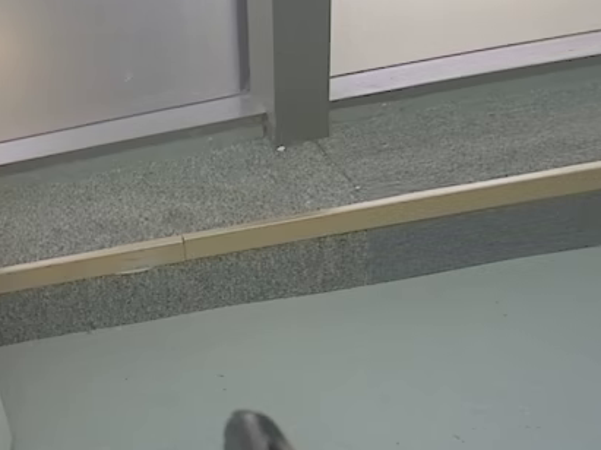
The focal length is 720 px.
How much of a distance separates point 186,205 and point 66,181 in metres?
0.218

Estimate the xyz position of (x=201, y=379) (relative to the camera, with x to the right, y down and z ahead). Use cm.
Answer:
(-11.7, 18.7, 87.4)

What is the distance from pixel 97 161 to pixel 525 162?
1.970ft

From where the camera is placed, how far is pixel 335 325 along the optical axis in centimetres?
97.8

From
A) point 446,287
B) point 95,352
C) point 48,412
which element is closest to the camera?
point 48,412

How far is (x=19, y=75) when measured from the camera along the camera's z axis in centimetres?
109.0

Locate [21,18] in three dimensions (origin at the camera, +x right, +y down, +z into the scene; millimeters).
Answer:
(-409, -315, 1055)

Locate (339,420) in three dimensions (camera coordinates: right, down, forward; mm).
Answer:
(43, 213, 812)

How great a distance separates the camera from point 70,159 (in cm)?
111.7

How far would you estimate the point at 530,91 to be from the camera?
1314 millimetres

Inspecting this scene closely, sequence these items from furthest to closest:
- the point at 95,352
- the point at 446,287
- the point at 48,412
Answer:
the point at 446,287 → the point at 95,352 → the point at 48,412

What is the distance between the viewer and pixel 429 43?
129.7cm

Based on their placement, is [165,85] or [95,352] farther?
[165,85]

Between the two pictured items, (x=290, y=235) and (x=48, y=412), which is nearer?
(x=48, y=412)

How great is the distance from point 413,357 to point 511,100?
0.530m

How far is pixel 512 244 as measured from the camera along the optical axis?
3.597 feet

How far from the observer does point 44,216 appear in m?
1.006

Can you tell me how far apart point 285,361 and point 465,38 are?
665 millimetres

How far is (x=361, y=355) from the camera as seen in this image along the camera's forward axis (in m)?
0.920

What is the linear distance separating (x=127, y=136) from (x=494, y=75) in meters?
0.578

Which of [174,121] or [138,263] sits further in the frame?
[174,121]

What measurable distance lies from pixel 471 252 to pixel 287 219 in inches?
10.35

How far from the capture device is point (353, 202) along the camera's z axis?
1.021m
